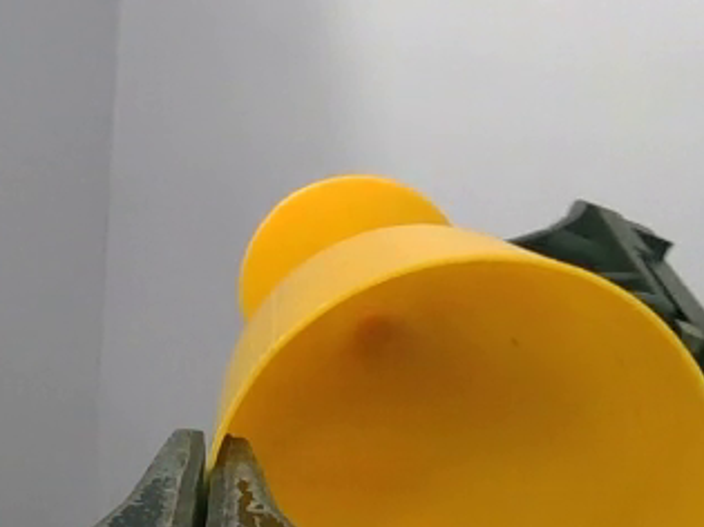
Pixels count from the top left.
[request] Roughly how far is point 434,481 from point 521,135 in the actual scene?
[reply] 56.5 cm
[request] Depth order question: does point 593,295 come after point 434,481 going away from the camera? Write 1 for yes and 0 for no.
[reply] 0
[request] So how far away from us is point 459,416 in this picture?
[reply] Roughly 18.8 cm.
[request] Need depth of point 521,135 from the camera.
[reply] The depth is 72.2 cm.
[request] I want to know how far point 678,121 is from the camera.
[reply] Estimated at 67.4 cm.
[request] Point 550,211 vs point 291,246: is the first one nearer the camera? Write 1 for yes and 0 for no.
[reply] 0
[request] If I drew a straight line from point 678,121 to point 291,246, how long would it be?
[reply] roughly 47.8 cm
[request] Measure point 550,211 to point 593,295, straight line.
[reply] About 58.7 cm.
